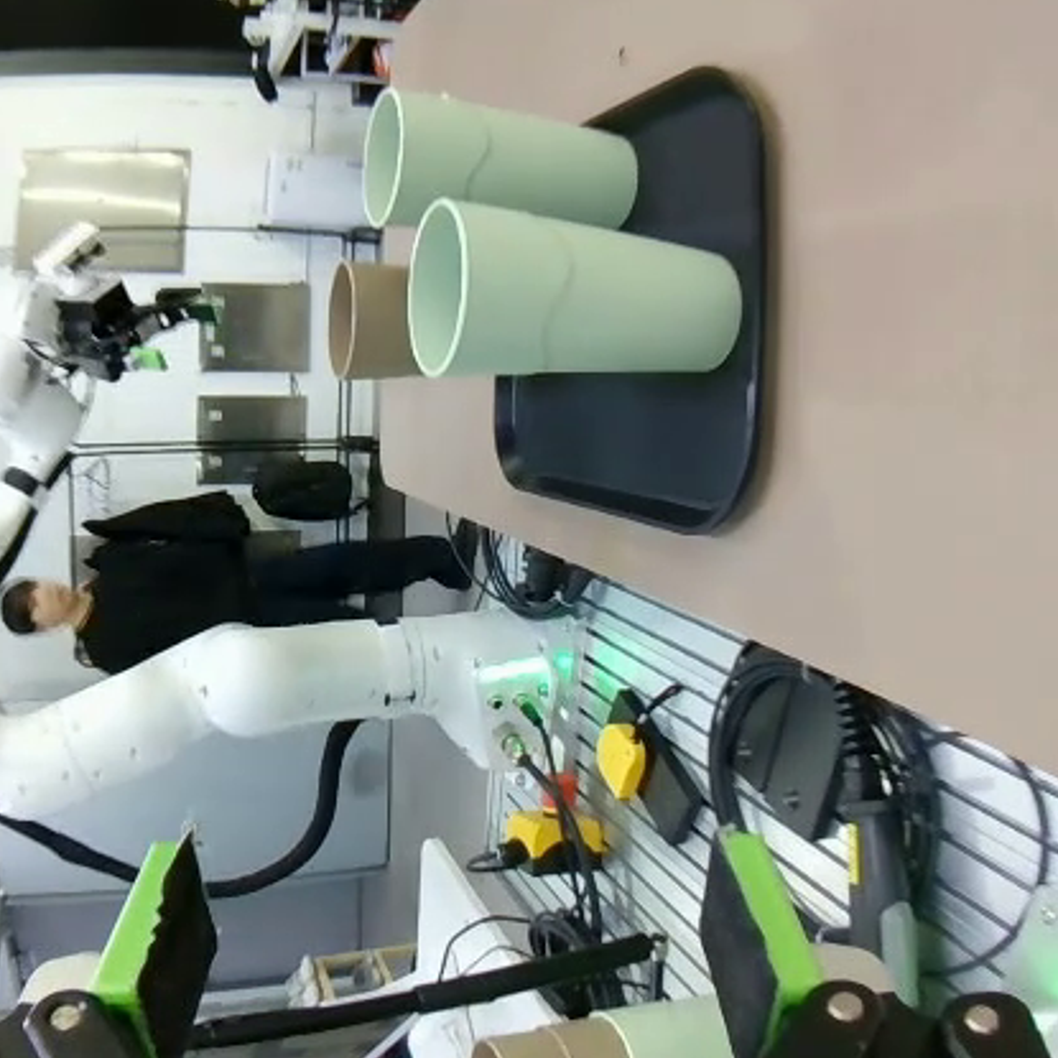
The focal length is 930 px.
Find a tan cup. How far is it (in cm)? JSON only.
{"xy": [370, 294], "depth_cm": 59.2}
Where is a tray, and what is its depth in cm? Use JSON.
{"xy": [648, 447], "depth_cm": 55.1}
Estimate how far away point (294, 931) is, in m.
4.800
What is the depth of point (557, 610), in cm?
96.9
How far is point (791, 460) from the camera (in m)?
0.427
